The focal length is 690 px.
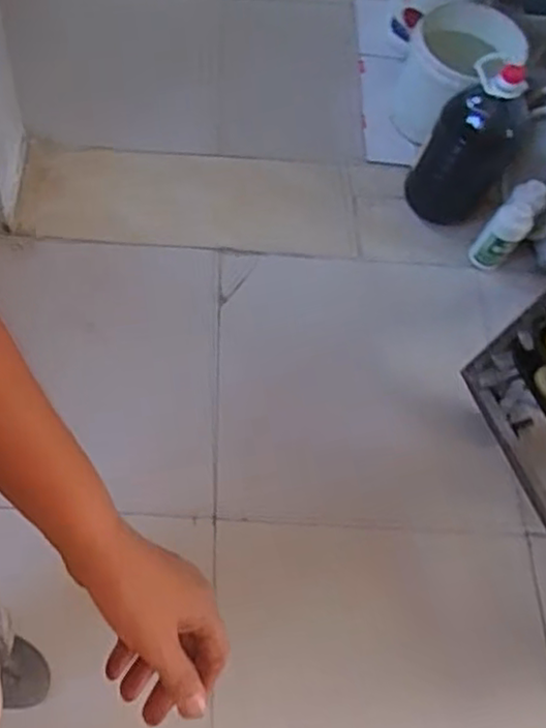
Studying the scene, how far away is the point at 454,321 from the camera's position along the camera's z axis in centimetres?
158.8

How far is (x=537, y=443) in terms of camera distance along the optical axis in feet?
4.80

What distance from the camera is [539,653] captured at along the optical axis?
1.35 meters

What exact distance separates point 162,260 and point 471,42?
0.94 m

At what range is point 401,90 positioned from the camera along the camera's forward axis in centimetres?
185.5

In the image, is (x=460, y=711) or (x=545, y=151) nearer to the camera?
(x=460, y=711)

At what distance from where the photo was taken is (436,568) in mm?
1415

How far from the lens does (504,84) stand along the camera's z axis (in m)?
1.41

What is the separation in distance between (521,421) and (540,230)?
19.22 inches

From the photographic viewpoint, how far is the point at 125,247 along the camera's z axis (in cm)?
153.8

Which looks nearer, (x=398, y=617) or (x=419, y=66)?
(x=398, y=617)

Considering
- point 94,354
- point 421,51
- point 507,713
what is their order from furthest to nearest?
point 421,51 → point 94,354 → point 507,713

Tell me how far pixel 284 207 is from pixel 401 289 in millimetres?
376

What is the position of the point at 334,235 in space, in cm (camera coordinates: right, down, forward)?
(15.1, -33.2, 174.7)

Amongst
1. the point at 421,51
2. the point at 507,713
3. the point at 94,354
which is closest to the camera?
the point at 507,713

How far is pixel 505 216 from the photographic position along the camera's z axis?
1.59 m

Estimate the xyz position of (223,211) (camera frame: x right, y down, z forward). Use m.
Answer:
(-0.128, -0.398, 1.741)

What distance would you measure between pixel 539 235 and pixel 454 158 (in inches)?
10.60

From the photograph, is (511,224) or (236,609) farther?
(511,224)

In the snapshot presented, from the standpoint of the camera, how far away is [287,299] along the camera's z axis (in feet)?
5.27

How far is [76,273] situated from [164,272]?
8.06 inches

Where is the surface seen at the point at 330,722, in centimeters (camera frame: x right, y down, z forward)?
(9.4, 64.0, 137.9)
